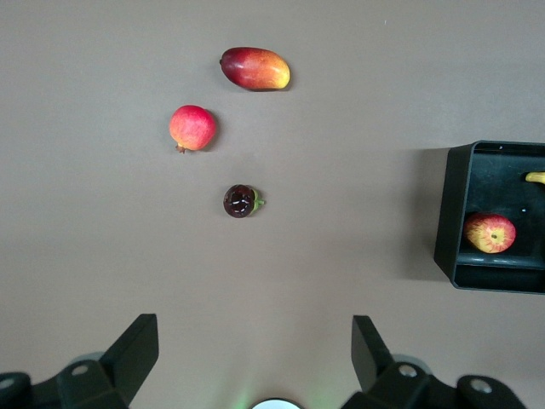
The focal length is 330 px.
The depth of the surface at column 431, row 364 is 67.9 cm.
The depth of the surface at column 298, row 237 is 65.2 cm.
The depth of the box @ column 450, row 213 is 57.4 cm.
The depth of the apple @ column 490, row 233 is 56.2 cm.
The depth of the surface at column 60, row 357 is 74.6 cm.
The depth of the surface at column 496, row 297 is 64.8 cm.
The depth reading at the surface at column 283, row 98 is 60.7 cm.
